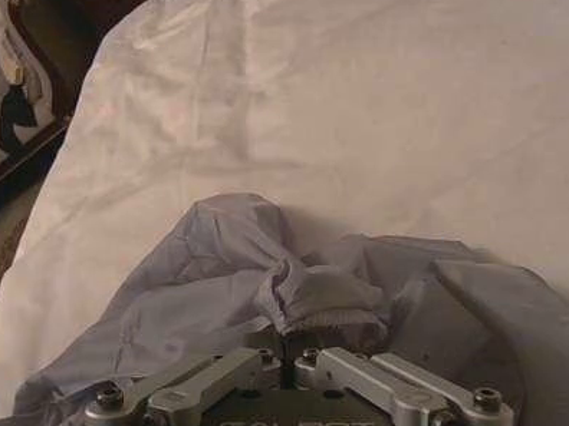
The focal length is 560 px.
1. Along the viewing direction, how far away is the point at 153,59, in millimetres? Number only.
1151
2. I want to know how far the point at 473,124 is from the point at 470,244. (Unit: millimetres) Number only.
118
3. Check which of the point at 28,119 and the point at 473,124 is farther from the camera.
point at 28,119
